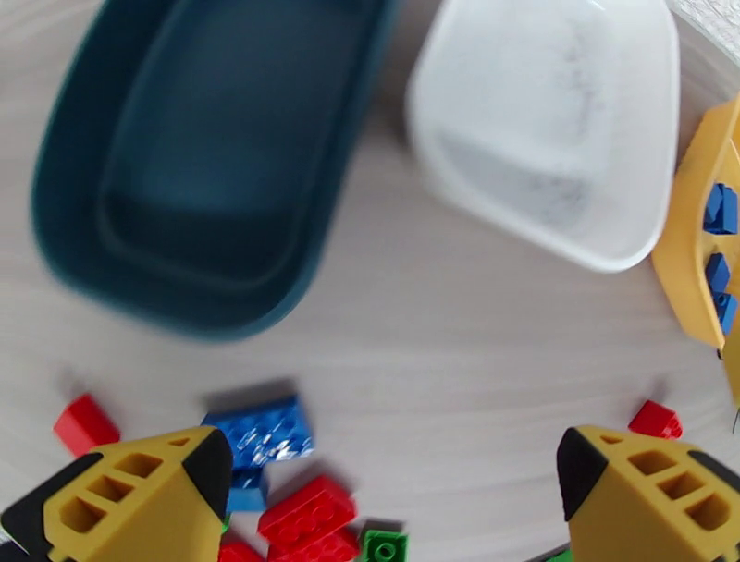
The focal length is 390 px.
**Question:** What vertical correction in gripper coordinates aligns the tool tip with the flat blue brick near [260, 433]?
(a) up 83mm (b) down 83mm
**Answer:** b

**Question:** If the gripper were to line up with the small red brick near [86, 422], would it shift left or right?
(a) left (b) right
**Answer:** a

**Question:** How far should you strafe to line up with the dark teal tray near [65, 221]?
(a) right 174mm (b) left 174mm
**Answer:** b

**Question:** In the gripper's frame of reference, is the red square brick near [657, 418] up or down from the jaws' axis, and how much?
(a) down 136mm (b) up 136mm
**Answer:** a

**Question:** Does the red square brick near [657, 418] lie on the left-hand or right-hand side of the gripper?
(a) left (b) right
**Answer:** b

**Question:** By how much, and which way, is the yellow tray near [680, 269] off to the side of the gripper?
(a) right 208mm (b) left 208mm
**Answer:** a

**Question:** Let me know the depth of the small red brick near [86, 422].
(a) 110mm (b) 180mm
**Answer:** b

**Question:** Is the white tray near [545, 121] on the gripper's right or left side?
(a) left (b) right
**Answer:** b

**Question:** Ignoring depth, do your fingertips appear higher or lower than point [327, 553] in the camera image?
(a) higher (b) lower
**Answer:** a

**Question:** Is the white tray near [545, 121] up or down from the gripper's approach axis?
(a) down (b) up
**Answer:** b

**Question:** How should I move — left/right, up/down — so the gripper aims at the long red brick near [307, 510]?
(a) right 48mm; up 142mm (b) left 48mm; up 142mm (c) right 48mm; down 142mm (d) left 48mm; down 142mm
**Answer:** d

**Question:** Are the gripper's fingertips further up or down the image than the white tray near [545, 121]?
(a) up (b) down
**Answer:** b

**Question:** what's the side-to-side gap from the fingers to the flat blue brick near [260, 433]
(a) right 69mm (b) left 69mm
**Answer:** b

